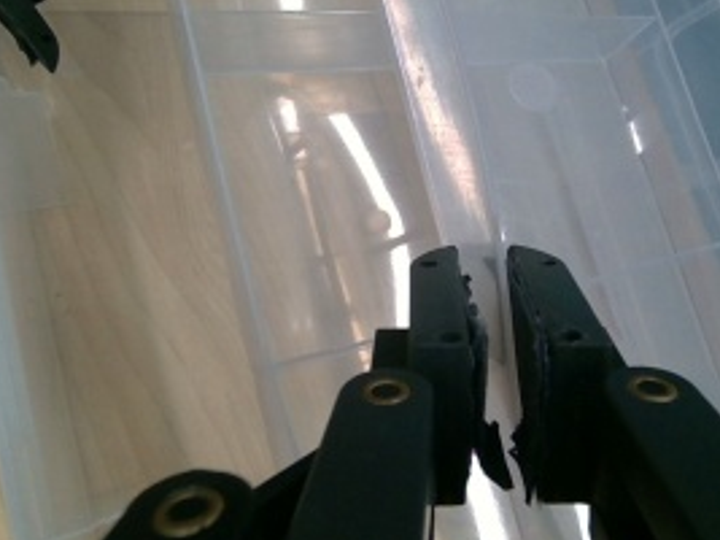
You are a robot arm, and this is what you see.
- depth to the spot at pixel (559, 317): 82 millimetres
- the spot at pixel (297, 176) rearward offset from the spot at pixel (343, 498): 241 millimetres
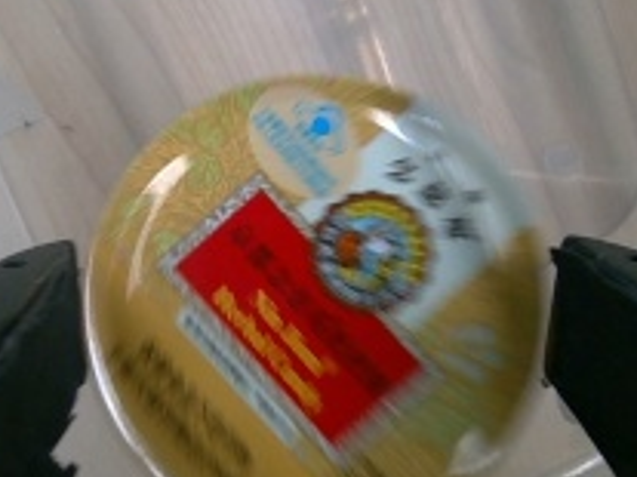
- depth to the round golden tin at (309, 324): 87 millimetres
